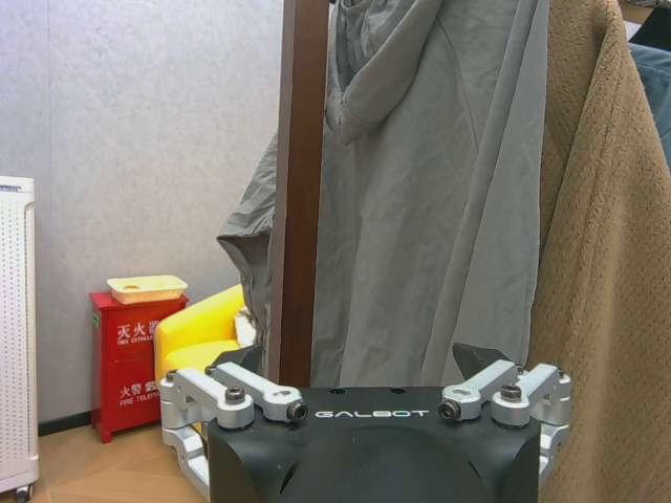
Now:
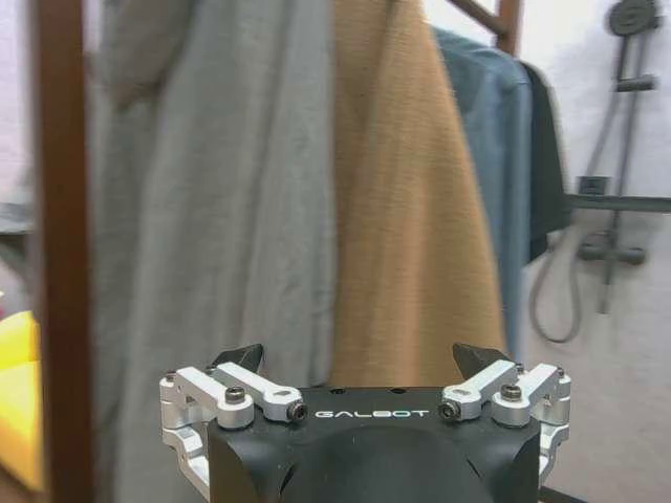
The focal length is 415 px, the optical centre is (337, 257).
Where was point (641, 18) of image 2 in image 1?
out of view
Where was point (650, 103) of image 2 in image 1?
out of view
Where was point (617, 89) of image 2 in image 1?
out of view
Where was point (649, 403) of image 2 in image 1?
out of view
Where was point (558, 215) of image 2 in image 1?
out of view
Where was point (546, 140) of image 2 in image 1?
out of view
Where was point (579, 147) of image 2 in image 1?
out of view
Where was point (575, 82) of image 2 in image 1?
out of view
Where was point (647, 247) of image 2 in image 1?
out of view
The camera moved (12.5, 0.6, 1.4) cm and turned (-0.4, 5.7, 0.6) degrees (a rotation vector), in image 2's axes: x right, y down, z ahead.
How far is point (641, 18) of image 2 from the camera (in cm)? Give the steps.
Same point in image 1: out of view, so can't triangulate
Depth ≈ 115.4 cm
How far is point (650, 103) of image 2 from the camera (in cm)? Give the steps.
Same point in image 1: out of view, so can't triangulate
Depth ≈ 130.3 cm
